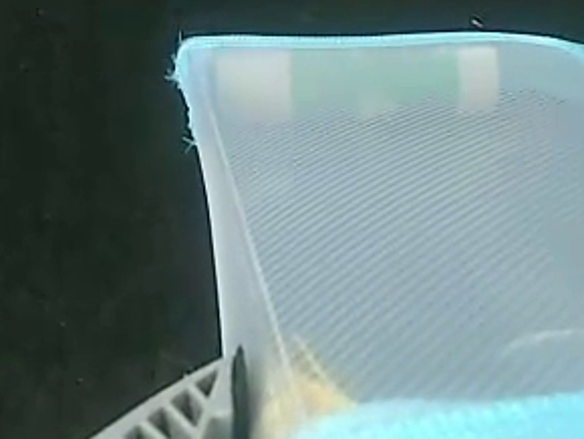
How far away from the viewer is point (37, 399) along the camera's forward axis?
26.0cm

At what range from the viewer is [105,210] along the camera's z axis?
0.927 feet

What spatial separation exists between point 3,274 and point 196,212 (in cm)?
5.9

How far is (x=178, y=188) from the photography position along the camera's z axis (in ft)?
0.93

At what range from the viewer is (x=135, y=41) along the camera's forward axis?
0.31 m

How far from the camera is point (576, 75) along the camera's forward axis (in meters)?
0.29

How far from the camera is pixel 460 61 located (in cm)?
28.9

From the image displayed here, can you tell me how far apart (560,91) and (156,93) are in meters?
0.13

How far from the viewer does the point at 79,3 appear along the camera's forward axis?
31.2cm

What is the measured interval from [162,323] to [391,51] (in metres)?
0.11

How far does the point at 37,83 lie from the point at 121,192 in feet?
0.16

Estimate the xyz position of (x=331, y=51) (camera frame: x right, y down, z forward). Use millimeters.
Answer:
(12, -52, 285)

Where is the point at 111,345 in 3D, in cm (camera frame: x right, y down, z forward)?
(-5.2, 3.6, 26.6)

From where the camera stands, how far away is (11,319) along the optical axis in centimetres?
27.0

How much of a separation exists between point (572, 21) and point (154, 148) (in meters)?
0.15

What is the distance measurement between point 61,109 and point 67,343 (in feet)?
0.25

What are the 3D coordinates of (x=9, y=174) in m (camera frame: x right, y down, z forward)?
(-0.087, -0.014, 0.288)

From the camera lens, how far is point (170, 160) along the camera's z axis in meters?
0.29
